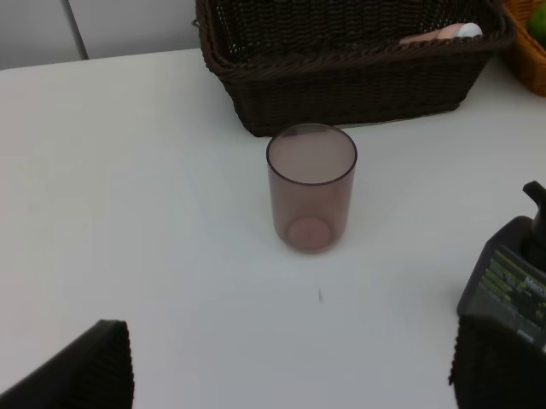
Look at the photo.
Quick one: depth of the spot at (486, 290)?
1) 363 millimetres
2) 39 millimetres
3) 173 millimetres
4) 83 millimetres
1
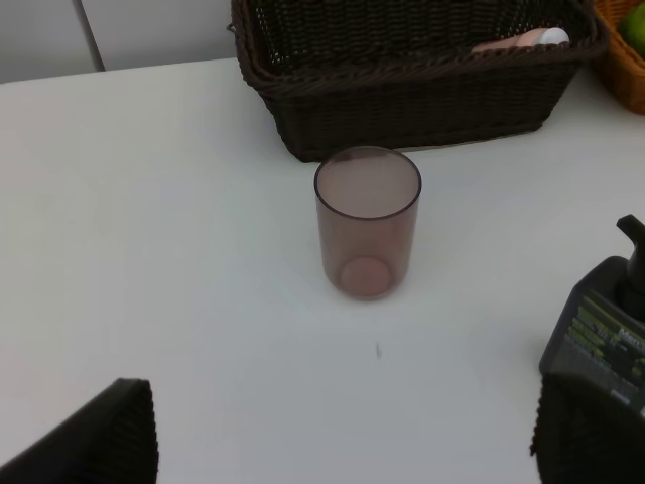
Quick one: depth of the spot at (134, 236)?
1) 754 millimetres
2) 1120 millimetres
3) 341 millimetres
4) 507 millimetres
4
